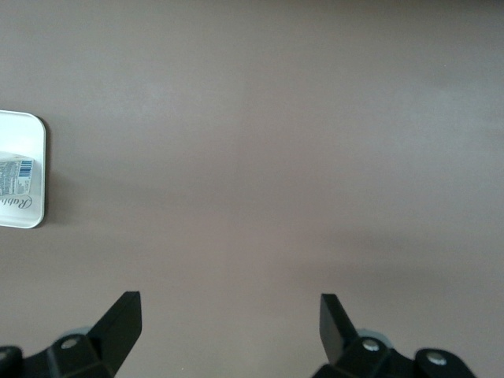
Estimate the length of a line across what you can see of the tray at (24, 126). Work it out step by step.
Real size ≈ 22.1 cm
Edges: (23, 113), (23, 227)
Size in pixels = 227 - 113 = 114 px
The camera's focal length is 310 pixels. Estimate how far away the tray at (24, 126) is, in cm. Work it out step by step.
Depth = focal length * real size / size in pixels = 310 * 22.1 / 114 = 60.1 cm
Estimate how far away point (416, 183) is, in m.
0.57
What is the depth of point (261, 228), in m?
0.59
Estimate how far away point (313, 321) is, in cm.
60.8
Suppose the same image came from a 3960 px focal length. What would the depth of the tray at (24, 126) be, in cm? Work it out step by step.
Depth = focal length * real size / size in pixels = 3960 * 22.1 / 114 = 767.7 cm
